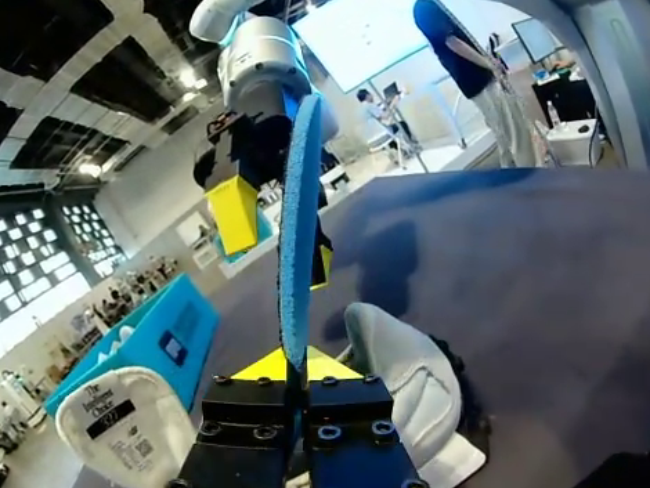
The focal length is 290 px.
What's the depth to the surface at (329, 320), in cm? -> I'd say 38.5 cm.
Okay, the surface at (416, 318) versus the surface at (512, 203): which one's closer to the camera? -> Looks like the surface at (416, 318).
Determine whether the surface at (524, 100) or the surface at (183, 22) is closer to the camera. -> The surface at (524, 100), by the look of it.
Please give distance of the surface at (524, 100) from the surface at (183, 22). Use cm. -> approx 605.7 cm
Roughly how far is the surface at (239, 344) from the surface at (163, 134) in the actual scene, in cm? -> approx 749.6 cm
Is distance camera to the surface at (239, 344) smaller than 20 cm? (Y/N) -> N
How far is the surface at (163, 134) from where the picture was taken, in cm? -> Estimated at 618.5 cm.
